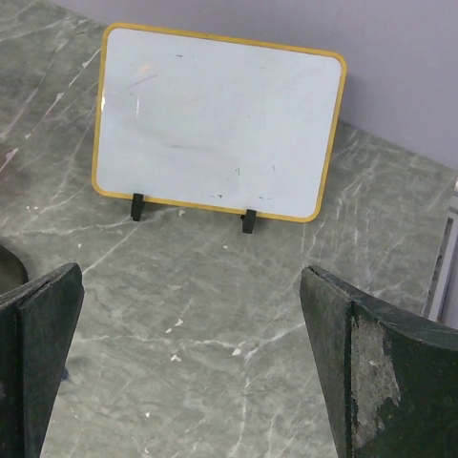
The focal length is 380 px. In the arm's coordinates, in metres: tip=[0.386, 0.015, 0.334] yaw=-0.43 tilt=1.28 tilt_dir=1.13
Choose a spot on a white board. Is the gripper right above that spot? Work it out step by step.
White board: pixel (214, 123)
Spot straight below the gripper: (192, 344)
Offset right in the image ≈ 0.021 m
Offset up in the image ≈ 0.257 m
Image right, in the arm's axes = (cos(yaw), sin(yaw)) = (cos(-0.43), sin(-0.43)) = (0.909, -0.417)
Image up, in the arm's axes = (-sin(yaw), cos(yaw)) = (0.417, 0.909)
Move = offset right * image right + offset up * image up = 0.021 * (0.909, -0.417) + 0.257 * (0.417, 0.909) = (0.126, 0.225) m
New position = tip + move = (0.386, 0.015) + (0.126, 0.225) = (0.512, 0.240) m
Distance to move = sqrt(0.126^2 + 0.225^2) = 0.258 m
Lined up (within 0.02 m)? 0.258 >= 0.02, so no
